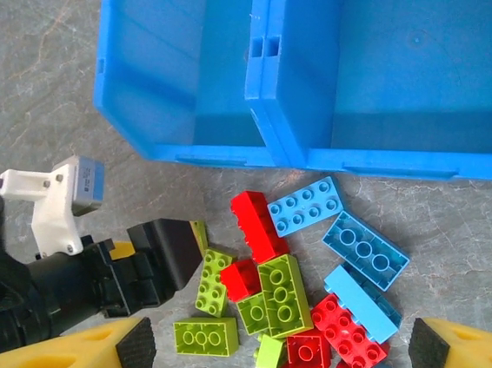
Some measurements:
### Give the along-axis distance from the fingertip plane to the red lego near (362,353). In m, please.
0.122 meters.

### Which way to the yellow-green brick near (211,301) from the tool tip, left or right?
I'm going with left.

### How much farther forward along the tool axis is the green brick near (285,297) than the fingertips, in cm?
16.4 centimeters in the pointing direction.

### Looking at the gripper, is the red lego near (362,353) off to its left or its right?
Right.

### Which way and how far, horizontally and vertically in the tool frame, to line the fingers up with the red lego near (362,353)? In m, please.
To line the gripper up with the red lego near (362,353) in its own frame, it should move 0.065 meters right and 0.152 meters down.

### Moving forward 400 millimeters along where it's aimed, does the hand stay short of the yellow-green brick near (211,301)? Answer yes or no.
No

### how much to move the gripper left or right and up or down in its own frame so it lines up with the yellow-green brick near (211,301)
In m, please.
The gripper should go 0.069 meters left and 0.163 meters down.

